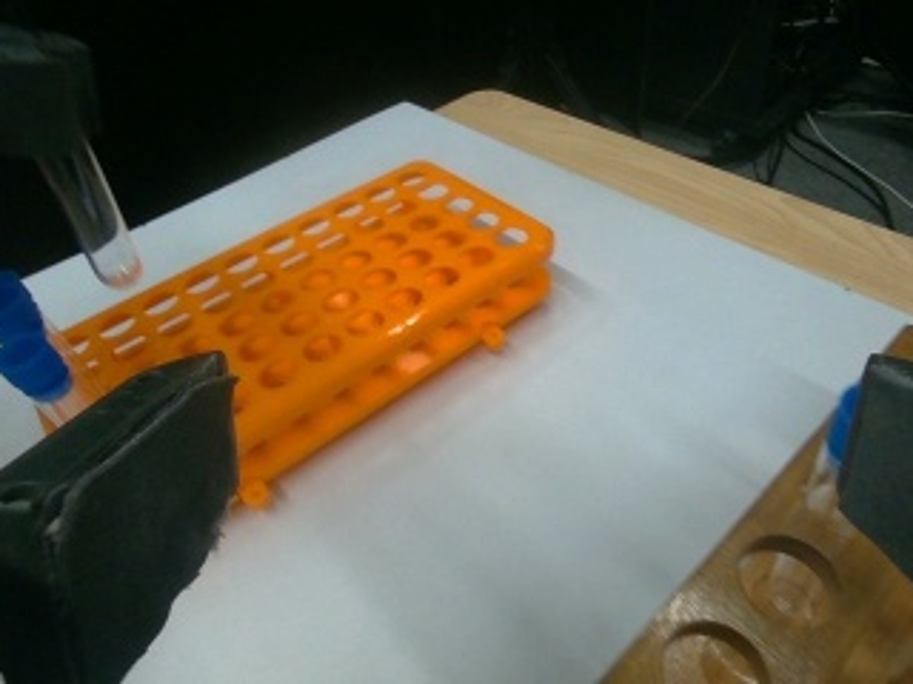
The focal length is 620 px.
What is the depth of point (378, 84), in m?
1.294
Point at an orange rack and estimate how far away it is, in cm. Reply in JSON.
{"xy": [340, 306], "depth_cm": 30.1}
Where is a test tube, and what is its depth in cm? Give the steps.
Pixel: (72, 172)
Edges: (74, 226), (115, 207)
Apparent size = √((115 - 74)² + (226 - 207)²) = 45 px
True size ≈ 1.2 cm
Depth = focal length · true size / apparent size = 620 · 1.2 / 45 = 16.5 cm
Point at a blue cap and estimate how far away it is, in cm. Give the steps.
Pixel: (27, 360)
Edges: (7, 340), (61, 394)
Apparent size = √((61 - 7)² + (394 - 340)²) = 76 px
True size ≈ 2.2 cm
Depth = focal length · true size / apparent size = 620 · 2.2 / 76 = 17.9 cm
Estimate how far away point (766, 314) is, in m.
0.329
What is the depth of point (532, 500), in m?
0.266
